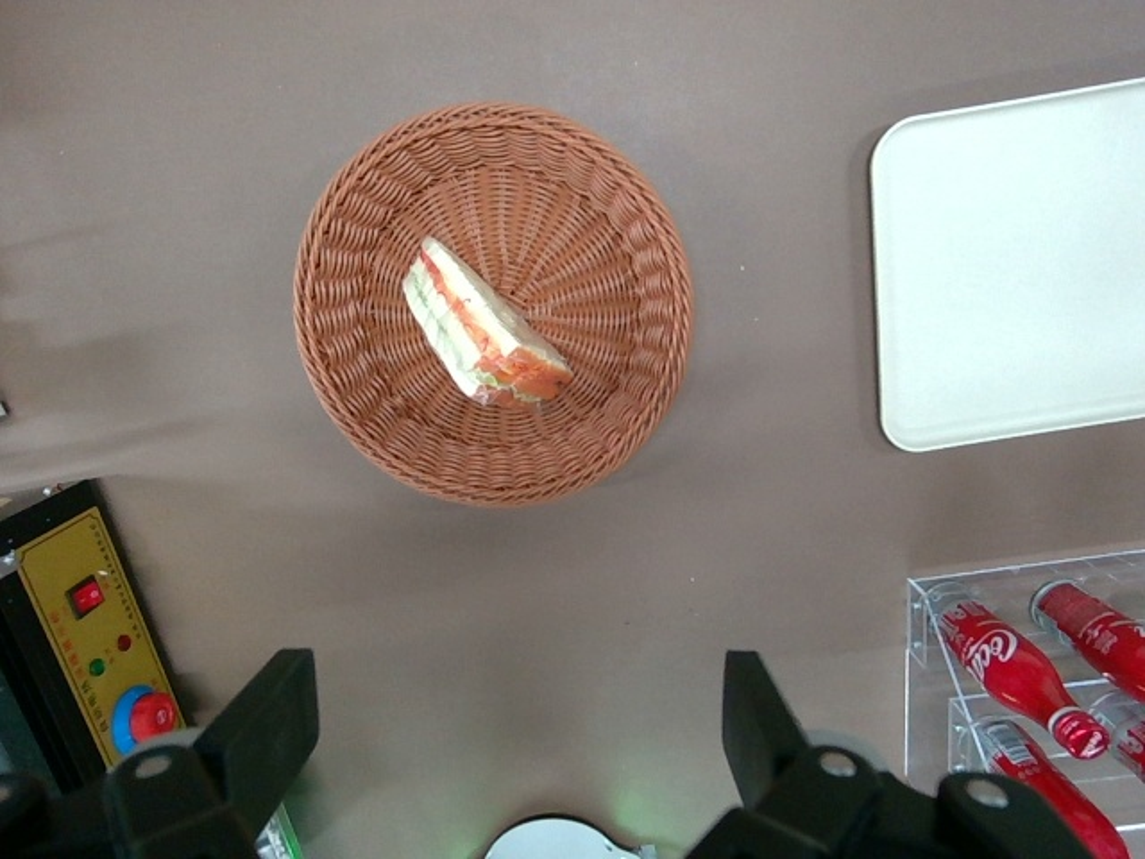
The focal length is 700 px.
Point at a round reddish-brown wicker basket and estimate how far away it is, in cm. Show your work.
Position in the image: (591, 450)
Opposite edges: (492, 104), (492, 505)
Span in pixels = 505 - 104 = 401 px
Real span ≈ 28.8 cm
Distance = focal length × real span / span in pixels = 700 × 28.8 / 401 = 50.3 cm
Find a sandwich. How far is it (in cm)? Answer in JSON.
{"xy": [480, 330], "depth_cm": 45.2}
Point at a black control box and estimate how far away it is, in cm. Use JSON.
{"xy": [90, 646], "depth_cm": 55.4}
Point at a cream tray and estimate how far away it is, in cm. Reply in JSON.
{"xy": [1020, 269], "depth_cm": 55.1}
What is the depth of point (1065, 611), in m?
0.599
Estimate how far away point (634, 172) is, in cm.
48.0
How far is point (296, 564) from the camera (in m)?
0.621
